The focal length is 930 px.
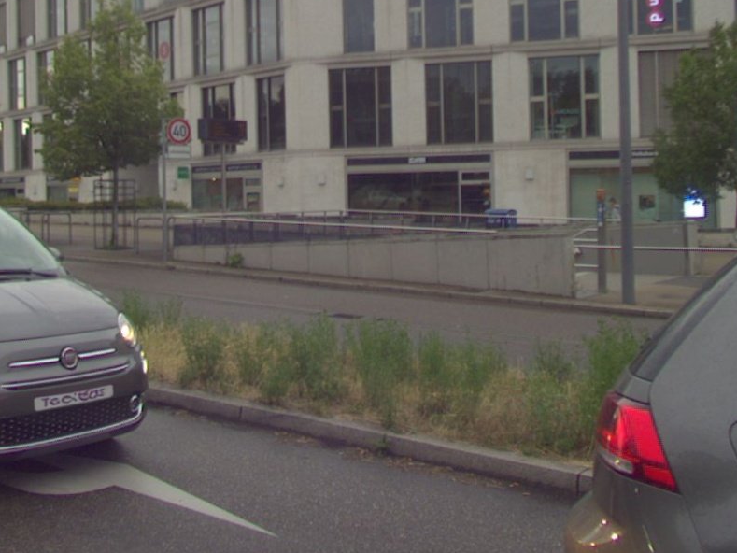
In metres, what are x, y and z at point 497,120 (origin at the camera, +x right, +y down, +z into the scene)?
(5.24, -6.26, 38.52)

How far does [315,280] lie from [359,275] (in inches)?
33.7

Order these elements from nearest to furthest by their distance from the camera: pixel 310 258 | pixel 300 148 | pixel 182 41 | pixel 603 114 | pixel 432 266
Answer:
pixel 432 266 → pixel 310 258 → pixel 603 114 → pixel 300 148 → pixel 182 41

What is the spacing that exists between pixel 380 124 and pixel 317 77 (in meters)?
3.37

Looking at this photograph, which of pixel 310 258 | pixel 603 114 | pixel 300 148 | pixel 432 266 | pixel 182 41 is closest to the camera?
pixel 432 266

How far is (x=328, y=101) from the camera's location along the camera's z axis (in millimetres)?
40097

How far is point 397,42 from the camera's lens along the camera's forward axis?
1536 inches

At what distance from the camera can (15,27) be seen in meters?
58.6

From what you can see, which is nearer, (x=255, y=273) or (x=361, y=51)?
(x=255, y=273)

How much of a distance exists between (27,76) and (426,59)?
3098 cm

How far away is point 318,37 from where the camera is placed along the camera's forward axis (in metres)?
39.7

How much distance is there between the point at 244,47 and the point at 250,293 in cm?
2857

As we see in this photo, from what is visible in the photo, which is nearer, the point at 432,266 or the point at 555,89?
the point at 432,266

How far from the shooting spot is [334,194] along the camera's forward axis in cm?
4004

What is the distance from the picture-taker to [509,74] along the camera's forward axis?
125 ft

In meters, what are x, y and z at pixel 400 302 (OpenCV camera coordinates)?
(0.49, 0.40, 15.36)

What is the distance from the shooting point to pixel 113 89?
22814mm

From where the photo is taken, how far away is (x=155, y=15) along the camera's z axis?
4711 centimetres

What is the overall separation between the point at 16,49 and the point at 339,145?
3025 centimetres

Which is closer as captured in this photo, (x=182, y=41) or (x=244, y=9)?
(x=244, y=9)

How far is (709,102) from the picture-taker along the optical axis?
87.1 feet

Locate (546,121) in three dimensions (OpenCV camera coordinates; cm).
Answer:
(719, -612, 3839)

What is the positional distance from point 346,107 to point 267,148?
14.7ft
